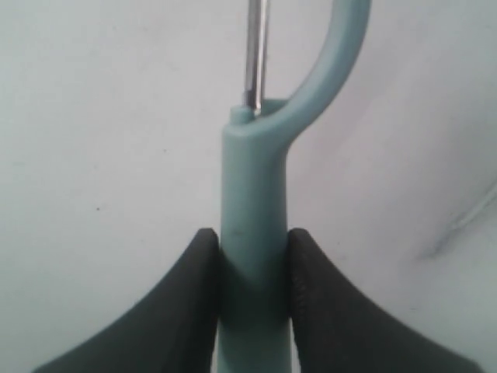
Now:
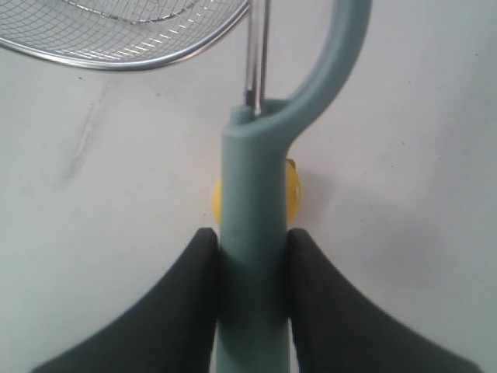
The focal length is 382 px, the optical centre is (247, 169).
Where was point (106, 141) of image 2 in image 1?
out of view
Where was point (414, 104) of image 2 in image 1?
out of view
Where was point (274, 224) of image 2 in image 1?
moved
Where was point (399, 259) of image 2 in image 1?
out of view
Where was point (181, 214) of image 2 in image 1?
out of view
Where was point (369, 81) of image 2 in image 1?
out of view
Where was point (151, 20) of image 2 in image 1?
out of view
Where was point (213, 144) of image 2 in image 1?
out of view
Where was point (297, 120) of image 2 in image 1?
moved
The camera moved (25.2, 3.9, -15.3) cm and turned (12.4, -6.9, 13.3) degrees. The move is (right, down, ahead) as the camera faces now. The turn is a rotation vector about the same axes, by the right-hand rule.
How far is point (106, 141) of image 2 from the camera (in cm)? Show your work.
Match in image 1: out of view, so can't triangulate
Estimated depth ≈ 29.4 cm
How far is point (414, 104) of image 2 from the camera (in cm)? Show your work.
Match in image 1: out of view, so can't triangulate
Estimated depth ≈ 27.5 cm
